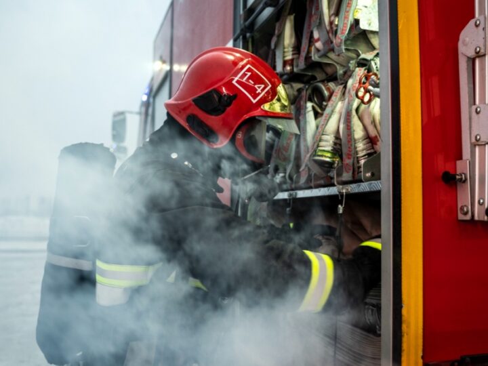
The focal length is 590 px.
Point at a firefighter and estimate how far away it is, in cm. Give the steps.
Pixel: (199, 224)
Edge pixels: (188, 346), (224, 47)
Size in the image = √((224 − 188)² + (346 − 47)²) = 301 px
Actual size ≈ 68.5 cm
Depth = focal length × actual size ÷ size in the image = 590 × 68.5 ÷ 301 = 134.3 cm
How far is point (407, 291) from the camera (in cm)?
112.2
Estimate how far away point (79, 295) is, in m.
1.509
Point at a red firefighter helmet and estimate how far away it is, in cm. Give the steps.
Pixel: (227, 94)
Edge pixels: (167, 109), (280, 80)
Size in the image = √((280 − 167)² + (109 − 80)²) = 117 px
Actual size ≈ 30.3 cm
Depth = focal length × actual size ÷ size in the image = 590 × 30.3 ÷ 117 = 152.8 cm
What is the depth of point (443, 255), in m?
1.134
